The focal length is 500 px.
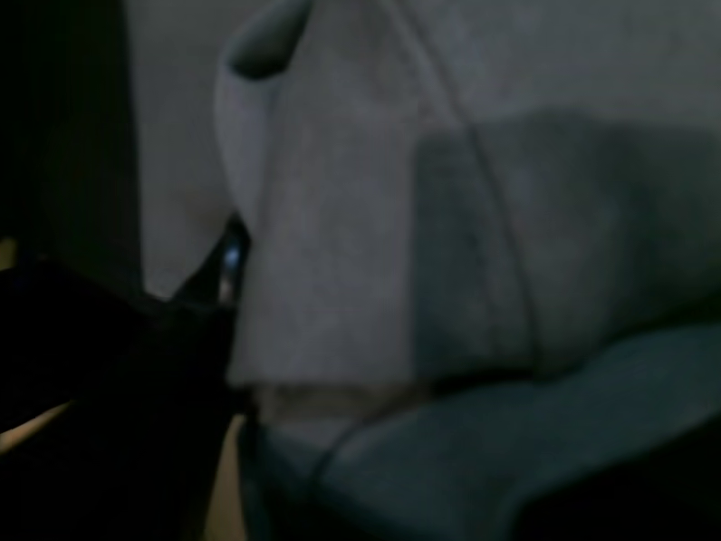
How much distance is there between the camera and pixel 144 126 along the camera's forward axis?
0.254 m

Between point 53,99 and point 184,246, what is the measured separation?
14.9 centimetres

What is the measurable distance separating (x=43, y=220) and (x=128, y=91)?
0.514 feet

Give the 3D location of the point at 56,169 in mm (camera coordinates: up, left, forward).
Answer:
(69, 208, 318)

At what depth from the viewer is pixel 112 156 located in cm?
27.9

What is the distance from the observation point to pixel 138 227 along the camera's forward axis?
0.921ft

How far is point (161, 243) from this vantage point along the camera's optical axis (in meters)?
0.267

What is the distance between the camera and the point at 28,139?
1.075ft

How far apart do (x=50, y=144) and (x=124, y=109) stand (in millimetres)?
97

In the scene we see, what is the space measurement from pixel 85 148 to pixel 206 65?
0.128 metres

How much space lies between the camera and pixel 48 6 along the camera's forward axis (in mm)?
273

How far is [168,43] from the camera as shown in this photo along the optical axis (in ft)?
0.742

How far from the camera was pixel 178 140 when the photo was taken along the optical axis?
0.790ft

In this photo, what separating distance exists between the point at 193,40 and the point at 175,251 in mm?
106

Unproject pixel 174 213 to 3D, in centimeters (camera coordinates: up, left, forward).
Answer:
(3.0, 9.9, 25.5)

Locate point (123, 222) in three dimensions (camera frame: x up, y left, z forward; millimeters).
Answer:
(29, 145, 289)

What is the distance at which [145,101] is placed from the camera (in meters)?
0.248
